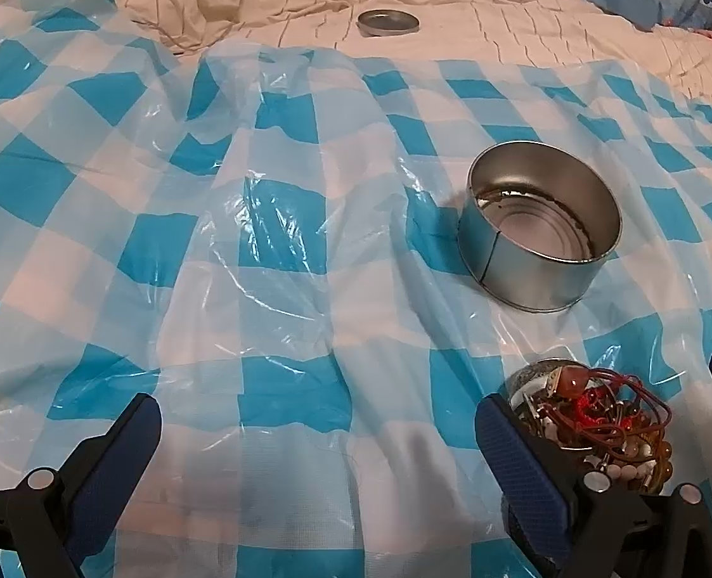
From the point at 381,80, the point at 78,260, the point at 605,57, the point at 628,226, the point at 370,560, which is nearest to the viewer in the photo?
the point at 370,560

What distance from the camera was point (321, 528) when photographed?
0.13 metres

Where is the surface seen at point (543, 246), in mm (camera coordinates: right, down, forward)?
(123, -27, 233)

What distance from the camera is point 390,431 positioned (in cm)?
15.4

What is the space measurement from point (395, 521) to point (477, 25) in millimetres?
713

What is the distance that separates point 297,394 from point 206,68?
32.7 centimetres

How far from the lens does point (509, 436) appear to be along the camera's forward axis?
0.09m

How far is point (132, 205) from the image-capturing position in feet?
0.79

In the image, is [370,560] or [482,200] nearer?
[370,560]

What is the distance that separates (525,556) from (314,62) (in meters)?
0.38

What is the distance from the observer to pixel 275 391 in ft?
0.60

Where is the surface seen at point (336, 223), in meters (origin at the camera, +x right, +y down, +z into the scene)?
(-0.011, -0.040, 0.235)

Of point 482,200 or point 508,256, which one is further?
point 482,200

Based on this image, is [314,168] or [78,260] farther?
[314,168]

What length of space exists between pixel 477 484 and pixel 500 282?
0.11 meters

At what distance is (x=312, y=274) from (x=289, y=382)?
0.07 meters

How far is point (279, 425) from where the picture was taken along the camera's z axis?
0.16 meters

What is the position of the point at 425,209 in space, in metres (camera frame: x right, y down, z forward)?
(0.044, -0.050, 0.239)

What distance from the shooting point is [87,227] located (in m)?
0.20

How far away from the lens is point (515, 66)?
0.42m

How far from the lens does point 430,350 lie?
0.20 metres

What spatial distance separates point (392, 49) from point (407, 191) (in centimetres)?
34.1

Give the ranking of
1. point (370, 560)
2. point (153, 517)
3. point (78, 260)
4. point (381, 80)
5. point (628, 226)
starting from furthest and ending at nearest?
1. point (381, 80)
2. point (628, 226)
3. point (78, 260)
4. point (153, 517)
5. point (370, 560)
